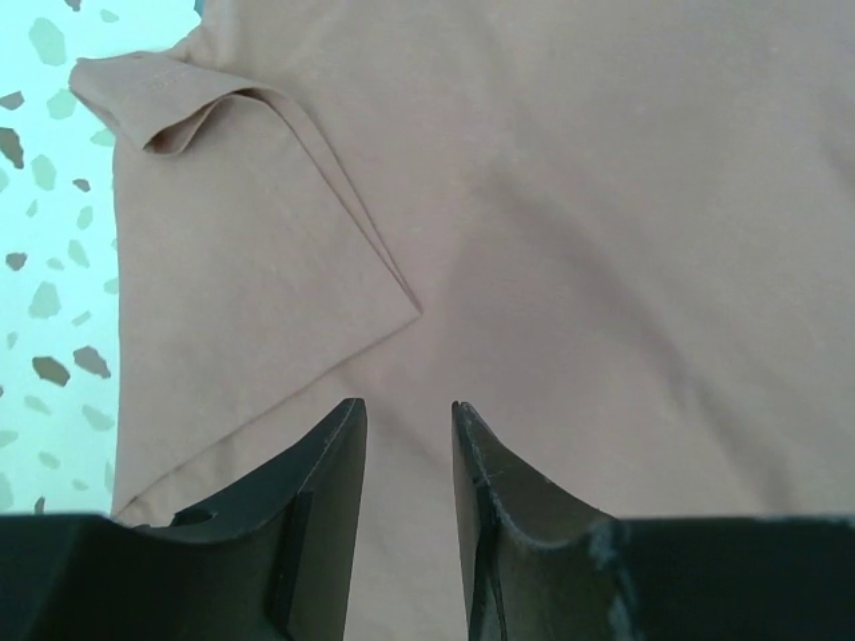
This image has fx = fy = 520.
Query: How far laterally do the gripper fingers have to travel to be aligned with the cloth seen at (604, 187)? [cm]
Result: Probably 7.5 cm right.
Query: How far does the hand need to go straight ahead to be even with the cloth seen at (604, 187)? [cm]
Result: Something like 9.5 cm.
